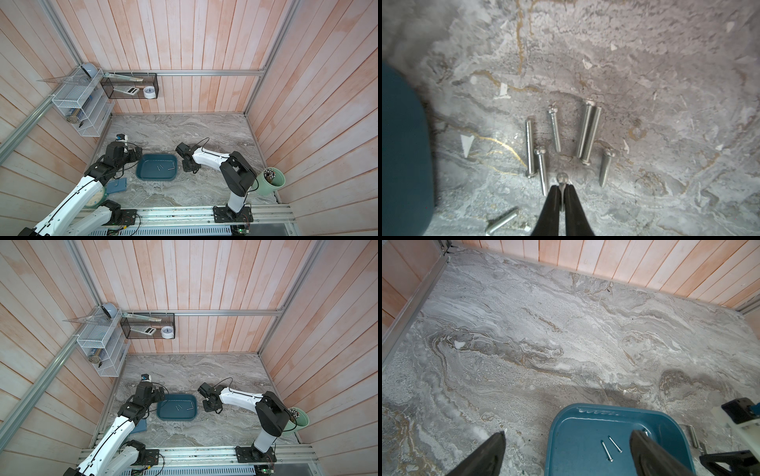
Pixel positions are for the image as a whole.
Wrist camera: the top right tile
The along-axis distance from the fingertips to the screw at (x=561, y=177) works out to 0.017 m.
